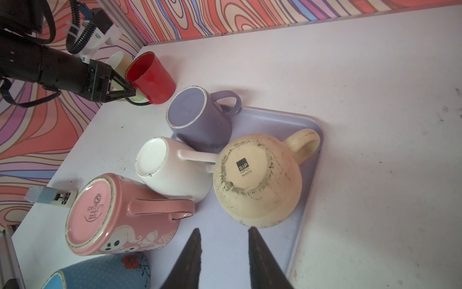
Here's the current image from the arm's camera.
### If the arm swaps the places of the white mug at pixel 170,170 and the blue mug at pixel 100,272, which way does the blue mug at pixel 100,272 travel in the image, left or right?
Right

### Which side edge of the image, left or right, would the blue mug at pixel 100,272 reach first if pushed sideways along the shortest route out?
Left

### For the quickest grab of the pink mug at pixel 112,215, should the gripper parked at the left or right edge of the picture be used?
Left

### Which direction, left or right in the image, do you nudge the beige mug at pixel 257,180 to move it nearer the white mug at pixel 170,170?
Left

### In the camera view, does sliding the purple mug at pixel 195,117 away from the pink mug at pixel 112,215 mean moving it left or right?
Right

